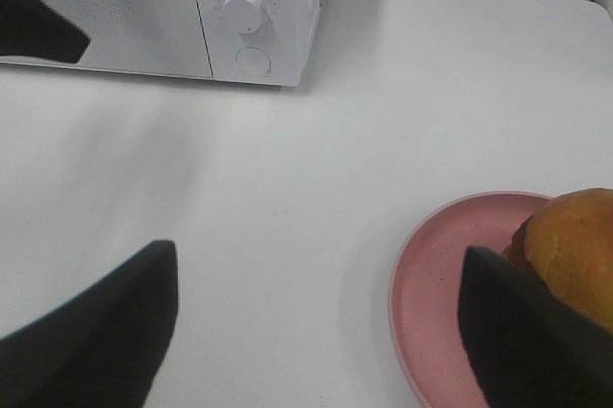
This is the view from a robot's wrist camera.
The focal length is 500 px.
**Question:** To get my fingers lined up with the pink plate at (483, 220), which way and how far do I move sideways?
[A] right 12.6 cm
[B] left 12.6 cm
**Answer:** [A]

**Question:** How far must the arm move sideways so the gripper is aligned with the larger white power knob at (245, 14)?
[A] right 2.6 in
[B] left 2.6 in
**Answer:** [B]

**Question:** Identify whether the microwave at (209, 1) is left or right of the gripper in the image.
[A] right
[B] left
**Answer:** [B]

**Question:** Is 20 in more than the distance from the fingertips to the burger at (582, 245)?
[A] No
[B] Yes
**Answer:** [B]

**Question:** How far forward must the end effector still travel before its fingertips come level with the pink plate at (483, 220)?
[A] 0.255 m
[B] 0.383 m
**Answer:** [A]

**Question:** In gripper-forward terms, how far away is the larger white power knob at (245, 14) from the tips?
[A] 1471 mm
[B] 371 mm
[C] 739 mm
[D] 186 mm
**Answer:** [B]

